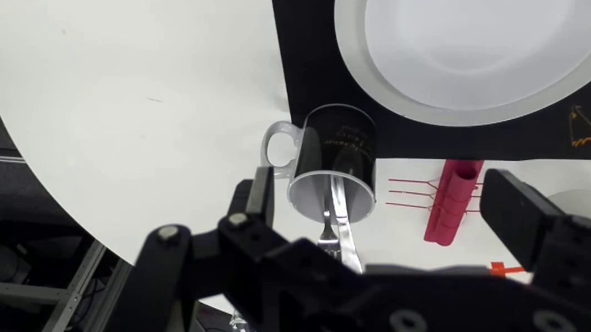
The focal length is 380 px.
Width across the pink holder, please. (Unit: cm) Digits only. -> 4.4
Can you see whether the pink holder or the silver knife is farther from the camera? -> pink holder
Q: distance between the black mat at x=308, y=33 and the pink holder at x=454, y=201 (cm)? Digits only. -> 28.4
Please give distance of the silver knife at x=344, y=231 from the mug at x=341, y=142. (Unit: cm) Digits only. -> 9.6
